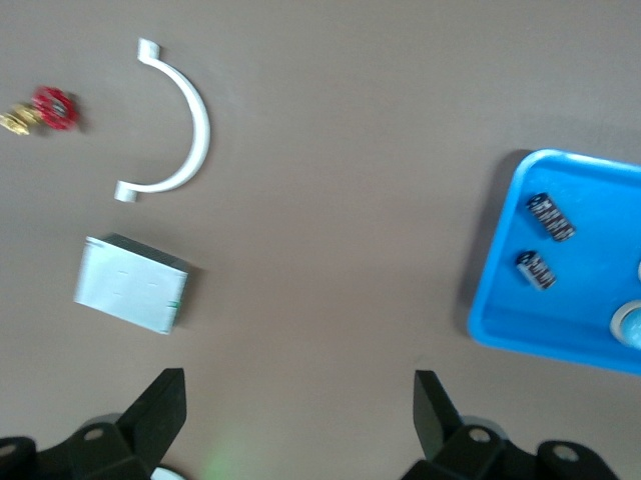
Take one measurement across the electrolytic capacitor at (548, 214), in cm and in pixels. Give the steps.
Physical span ≈ 6.8 cm
Edges: (533, 196), (568, 238)
Apparent span = √((568 − 533)² + (238 − 196)²) = 55 px
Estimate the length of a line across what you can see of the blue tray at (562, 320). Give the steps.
Physical span ≈ 26.1 cm
Edges: (552, 356), (590, 158)
Apparent span = √((590 − 552)² + (356 − 158)²) = 202 px
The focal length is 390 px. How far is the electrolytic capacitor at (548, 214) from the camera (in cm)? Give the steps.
Distance from the camera = focal length × physical span / apparent span = 390 × 6.8 / 55 = 48.2 cm
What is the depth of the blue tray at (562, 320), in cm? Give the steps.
Distance from the camera = focal length × physical span / apparent span = 390 × 26.1 / 202 = 50.4 cm
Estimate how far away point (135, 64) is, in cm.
47.4
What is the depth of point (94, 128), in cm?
49.6
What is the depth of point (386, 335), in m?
0.555
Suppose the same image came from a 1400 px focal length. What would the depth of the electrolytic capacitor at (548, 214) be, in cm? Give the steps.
Distance from the camera = focal length × physical span / apparent span = 1400 × 6.8 / 55 = 173.1 cm
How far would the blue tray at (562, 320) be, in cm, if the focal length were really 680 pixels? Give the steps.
Distance from the camera = focal length × physical span / apparent span = 680 × 26.1 / 202 = 87.9 cm
